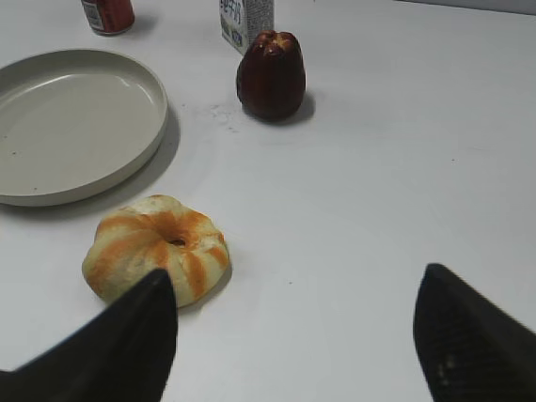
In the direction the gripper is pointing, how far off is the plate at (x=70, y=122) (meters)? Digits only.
0.379
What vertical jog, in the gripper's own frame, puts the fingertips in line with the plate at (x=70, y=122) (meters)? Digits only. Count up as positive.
-0.044
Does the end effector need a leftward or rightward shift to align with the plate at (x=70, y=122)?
left
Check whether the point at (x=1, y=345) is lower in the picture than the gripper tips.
yes
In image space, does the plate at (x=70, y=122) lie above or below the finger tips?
above
